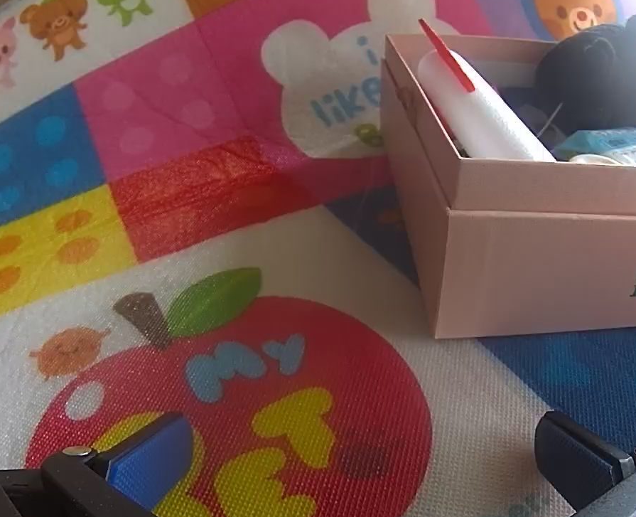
* **the black plush toy seen at (x=610, y=70) vs the pink cardboard box seen at (x=630, y=263) depth delta:** 8.3 cm
* **the surface at (x=440, y=340) camera distance:** 18.3 cm
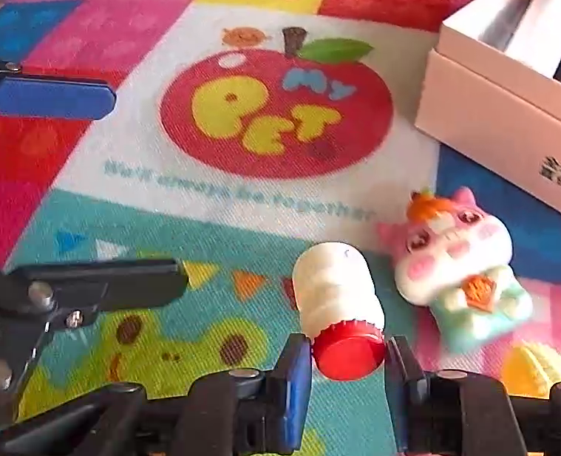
* **the surface at (x=106, y=127) vs the surface at (x=82, y=237) depth delta:** 4.6 cm
* **the small white ribbed bottle seen at (x=337, y=288) camera distance:** 13.9 cm
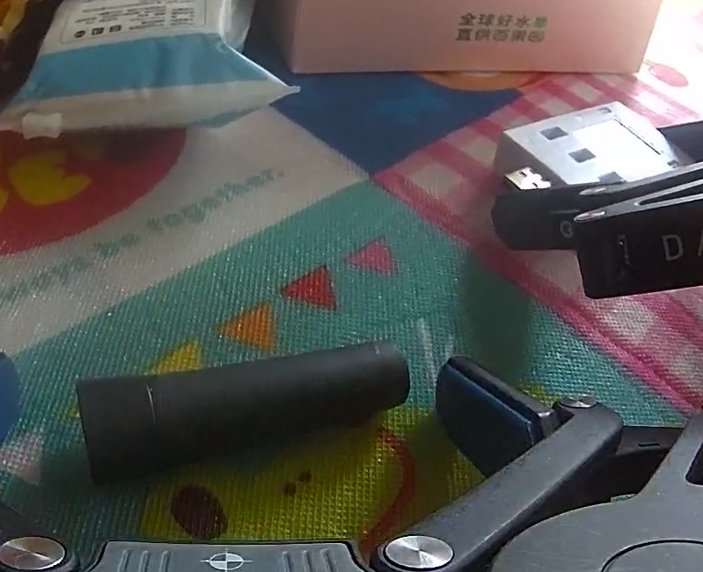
* **the blue-white tissue pack seen at (x=148, y=62) vs the black cylinder seen at (x=238, y=410) depth delta:** 6.2 cm
* **the surface at (x=427, y=69) camera distance:** 28.2 cm
